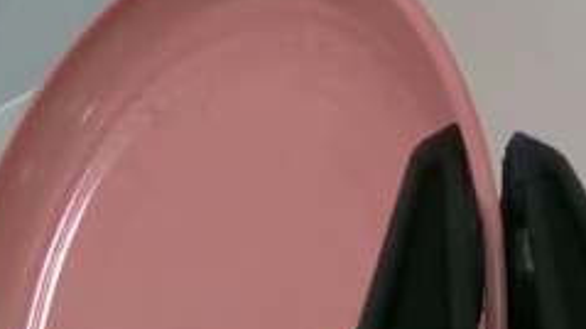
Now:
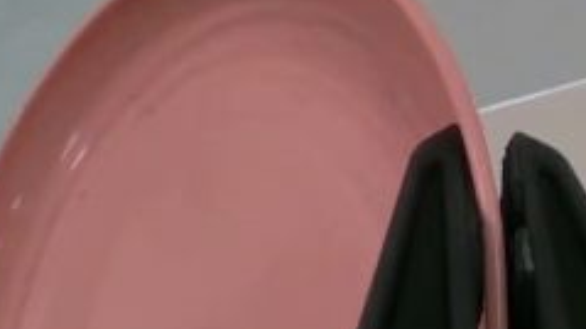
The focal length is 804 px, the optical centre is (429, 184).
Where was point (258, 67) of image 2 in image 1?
moved
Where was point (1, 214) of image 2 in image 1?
moved
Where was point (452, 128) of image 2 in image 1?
on the gripper
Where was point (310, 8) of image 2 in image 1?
moved
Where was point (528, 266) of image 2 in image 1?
on the gripper
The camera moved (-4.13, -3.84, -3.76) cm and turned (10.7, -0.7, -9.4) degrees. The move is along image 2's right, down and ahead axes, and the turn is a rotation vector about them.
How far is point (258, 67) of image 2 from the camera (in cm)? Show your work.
In image 1: it moved, so can't triangulate
Estimated depth ~ 16.5 cm
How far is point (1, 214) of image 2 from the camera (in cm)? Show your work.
In image 1: it moved, so can't triangulate
Estimated depth ~ 18.8 cm
